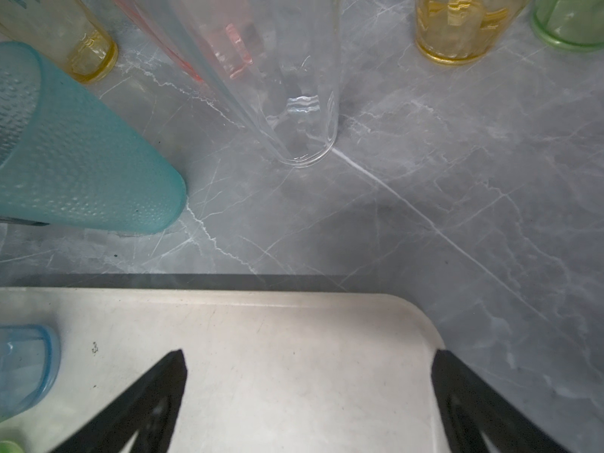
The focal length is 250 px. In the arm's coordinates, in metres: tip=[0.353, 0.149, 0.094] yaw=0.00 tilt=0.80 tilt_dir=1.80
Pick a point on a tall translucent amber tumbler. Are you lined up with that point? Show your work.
Tall translucent amber tumbler: at (460, 27)
Spot straight below the gripper: (331, 338)
Offset right in the image ~ 0.099 m
Offset up in the image ~ 0.188 m
Image right, in the arm's axes = (cos(yaw), sin(yaw)) = (cos(0.00), sin(0.00)) = (1.000, 0.000)
Image up, in the arm's axes = (-sin(yaw), cos(yaw)) = (0.000, 1.000)
Move = offset right * image right + offset up * image up = 0.099 * (1.000, 0.000) + 0.188 * (0.000, 1.000) = (0.099, 0.188) m
New position = tip + move = (0.353, 0.149) + (0.099, 0.188) = (0.452, 0.337) m
Length of the move = sqrt(0.099**2 + 0.188**2) = 0.212 m
Lined up (within 0.02 m)? 0.212 >= 0.02, so no
